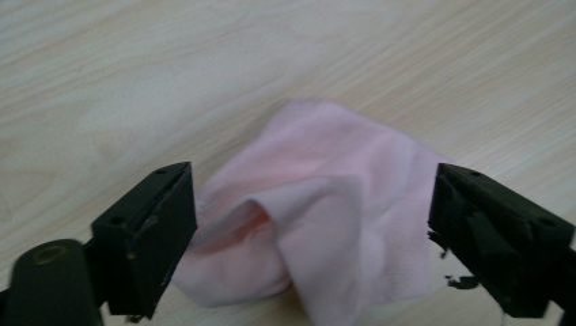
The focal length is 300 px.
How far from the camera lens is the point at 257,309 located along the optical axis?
0.430 feet

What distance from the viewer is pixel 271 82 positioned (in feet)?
0.443

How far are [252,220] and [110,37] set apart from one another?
103 mm

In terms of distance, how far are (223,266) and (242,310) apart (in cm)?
2.6

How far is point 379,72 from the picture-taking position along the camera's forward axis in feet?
0.454

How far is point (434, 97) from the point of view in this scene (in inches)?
5.51

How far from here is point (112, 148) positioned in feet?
0.422

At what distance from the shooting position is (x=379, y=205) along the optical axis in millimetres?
128

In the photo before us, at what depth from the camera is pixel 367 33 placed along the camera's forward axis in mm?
139

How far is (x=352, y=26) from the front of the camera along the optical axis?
0.138 m

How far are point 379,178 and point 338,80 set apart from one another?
0.049 meters

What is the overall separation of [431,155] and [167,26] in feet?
0.436

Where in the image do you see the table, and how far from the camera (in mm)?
(136, 75), 130 mm

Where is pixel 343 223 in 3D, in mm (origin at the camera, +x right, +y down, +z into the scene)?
(23, 25, 123)

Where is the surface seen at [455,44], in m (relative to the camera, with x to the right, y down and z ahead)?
(0.081, -0.058, 0.141)
